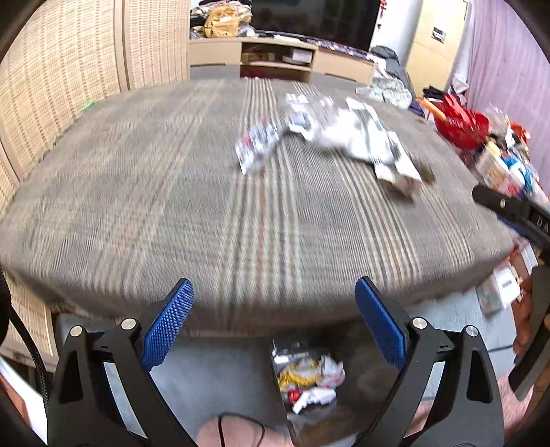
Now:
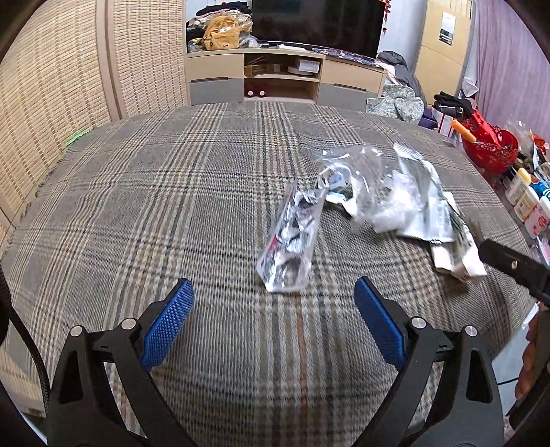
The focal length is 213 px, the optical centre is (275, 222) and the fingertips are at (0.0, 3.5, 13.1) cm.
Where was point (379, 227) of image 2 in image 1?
[327, 145]
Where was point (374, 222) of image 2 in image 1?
[323, 141]
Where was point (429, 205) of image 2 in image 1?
[369, 134]
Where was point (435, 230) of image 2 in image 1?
[377, 154]
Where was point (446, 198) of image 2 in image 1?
[388, 134]
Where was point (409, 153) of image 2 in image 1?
[360, 106]
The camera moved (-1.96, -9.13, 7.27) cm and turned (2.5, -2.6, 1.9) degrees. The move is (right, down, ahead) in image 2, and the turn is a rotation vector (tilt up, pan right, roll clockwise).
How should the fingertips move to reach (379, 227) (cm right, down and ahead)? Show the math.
In image 1: (327, 145)
Lens distortion: too large to triangulate
Estimated depth ~ 17.0 cm
Right of the camera ~ 9.0 cm
Down from the camera ~ 0.5 cm
From the fingertips = (right, down, depth) - fingertips = (9.0, 0.5, 17.0) - (0.0, 3.5, 13.1) = (9.0, -3.0, 3.9) cm
If I closed now, would that point be between the fingertips? no
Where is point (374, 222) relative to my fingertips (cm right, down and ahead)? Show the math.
In image 1: (323, 141)
Lens distortion: too large to triangulate
Estimated depth ~ 16.9 cm
Right of the camera ~ 8.5 cm
Down from the camera ~ 0.0 cm
From the fingertips = (right, down, depth) - fingertips = (8.5, 0.0, 16.9) - (0.0, 3.5, 13.1) = (8.5, -3.5, 3.8) cm
If I closed now, would that point be between the fingertips? no
